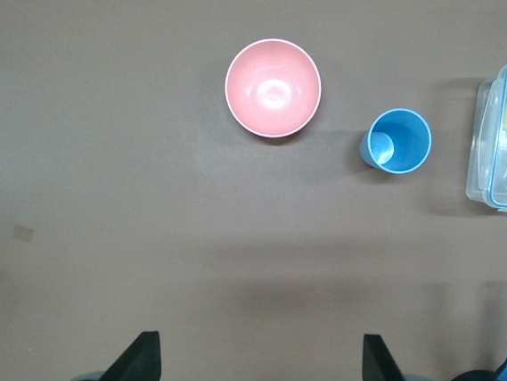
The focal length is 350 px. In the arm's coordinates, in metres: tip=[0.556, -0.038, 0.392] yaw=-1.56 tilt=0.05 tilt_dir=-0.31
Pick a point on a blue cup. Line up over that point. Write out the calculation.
Blue cup: pixel (396, 143)
Where the gripper would land: (274, 235)
Offset right in the image: about 0.190 m
Offset up in the image: about 0.143 m
Image right, in the arm's axes = (cos(yaw), sin(yaw)) = (cos(-1.56), sin(-1.56)) = (0.011, -1.000)
Image up, in the arm's axes = (-sin(yaw), cos(yaw)) = (1.000, 0.011)
Move = offset right * image right + offset up * image up = 0.190 * (0.011, -1.000) + 0.143 * (1.000, 0.011) = (0.145, -0.188) m
Goal = tip + move = (0.556, -0.038) + (0.145, -0.188) = (0.701, -0.226) m
Distance to move = sqrt(0.145^2 + (-0.188)^2) = 0.237 m
Lined up before the move (within 0.02 m)? 0.237 >= 0.02, so no
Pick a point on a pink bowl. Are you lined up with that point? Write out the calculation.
Pink bowl: pixel (272, 78)
Where the gripper would land: (274, 235)
Offset right in the image: about 0.000 m
Offset up in the image: about 0.242 m
Image right, in the arm's axes = (cos(yaw), sin(yaw)) = (cos(-1.56), sin(-1.56)) = (0.011, -1.000)
Image up, in the arm's axes = (-sin(yaw), cos(yaw)) = (1.000, 0.011)
Move = offset right * image right + offset up * image up = 0.000 * (0.011, -1.000) + 0.242 * (1.000, 0.011) = (0.242, 0.003) m
Goal = tip + move = (0.556, -0.038) + (0.242, 0.003) = (0.798, -0.035) m
Distance to move = sqrt(0.242^2 + 0.003^2) = 0.242 m
Lined up (within 0.02 m)? 0.242 >= 0.02, so no
